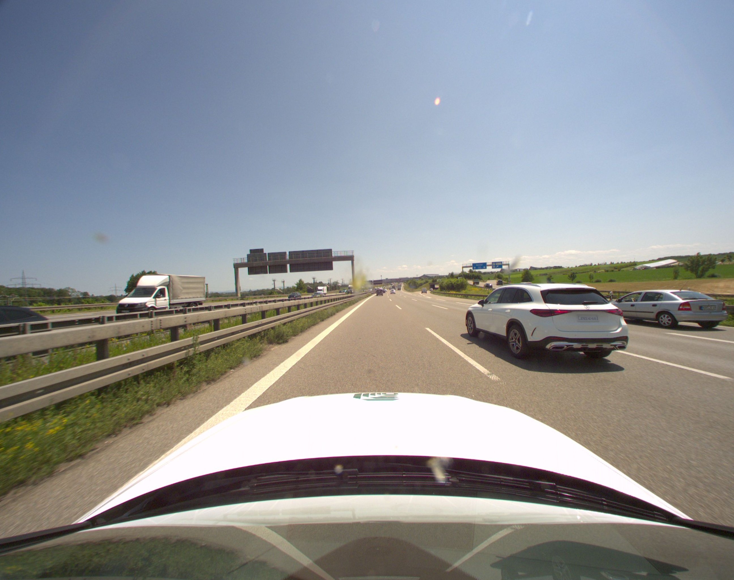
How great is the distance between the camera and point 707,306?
9065mm

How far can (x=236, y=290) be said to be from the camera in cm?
5583

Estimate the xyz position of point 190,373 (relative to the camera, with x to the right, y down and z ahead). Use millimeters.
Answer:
(-2947, 1357, 4462)

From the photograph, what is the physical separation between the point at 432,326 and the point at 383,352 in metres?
5.47

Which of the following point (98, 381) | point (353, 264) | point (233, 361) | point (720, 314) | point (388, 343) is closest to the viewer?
point (98, 381)

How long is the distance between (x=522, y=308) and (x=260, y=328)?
265 inches

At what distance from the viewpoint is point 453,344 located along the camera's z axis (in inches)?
300

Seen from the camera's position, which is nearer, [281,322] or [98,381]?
[98,381]

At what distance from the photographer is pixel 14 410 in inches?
97.5

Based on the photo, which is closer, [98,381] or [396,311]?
[98,381]

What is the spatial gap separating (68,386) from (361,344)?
5831mm

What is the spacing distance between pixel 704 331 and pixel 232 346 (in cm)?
1502

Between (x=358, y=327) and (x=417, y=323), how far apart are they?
284cm

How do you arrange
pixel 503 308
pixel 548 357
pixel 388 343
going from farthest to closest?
pixel 388 343
pixel 503 308
pixel 548 357

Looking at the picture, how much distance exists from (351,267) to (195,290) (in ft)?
105

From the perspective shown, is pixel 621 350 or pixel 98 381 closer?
pixel 98 381

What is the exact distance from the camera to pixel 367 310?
2146cm

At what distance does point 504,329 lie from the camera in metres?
6.58

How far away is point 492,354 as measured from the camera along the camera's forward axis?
6430mm

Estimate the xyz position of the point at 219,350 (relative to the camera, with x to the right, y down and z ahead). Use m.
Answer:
(-3.31, 1.32, 5.95)

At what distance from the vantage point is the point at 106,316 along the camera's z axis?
6.47m

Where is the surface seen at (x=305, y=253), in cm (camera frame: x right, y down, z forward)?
(-1362, -697, 5593)

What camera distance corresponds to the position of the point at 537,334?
17.3ft
